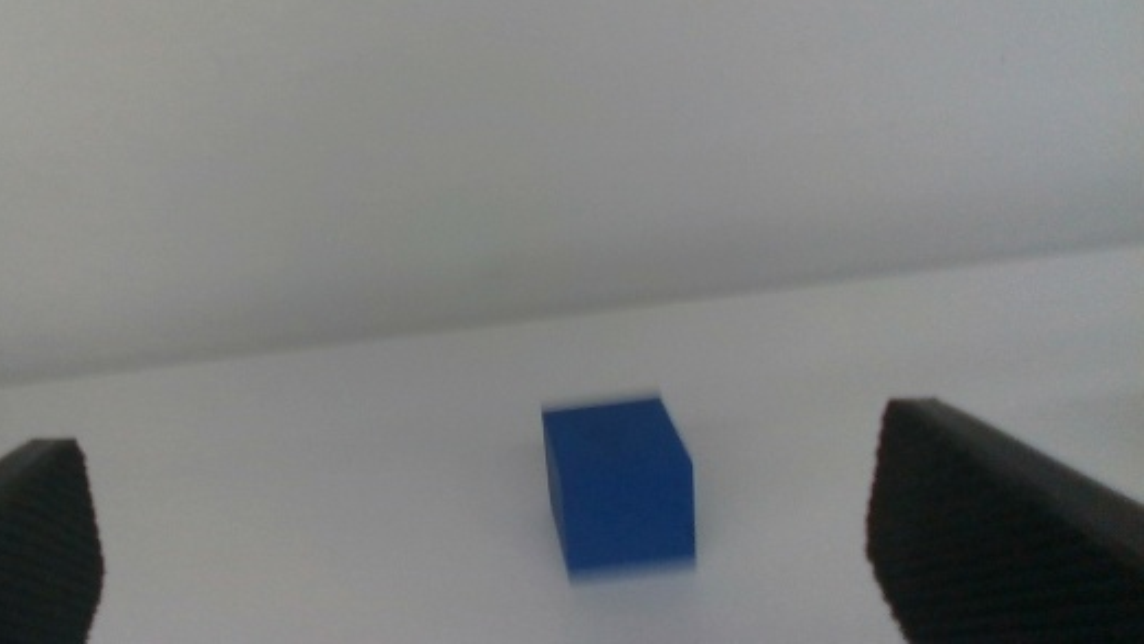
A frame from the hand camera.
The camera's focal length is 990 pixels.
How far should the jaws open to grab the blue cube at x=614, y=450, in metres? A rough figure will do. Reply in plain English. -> In reality, the blue cube at x=614, y=450 is 0.05 metres wide.
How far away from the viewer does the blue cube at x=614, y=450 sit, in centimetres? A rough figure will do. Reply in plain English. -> Relative to the camera, the blue cube at x=614, y=450 sits at a depth of 38 centimetres.
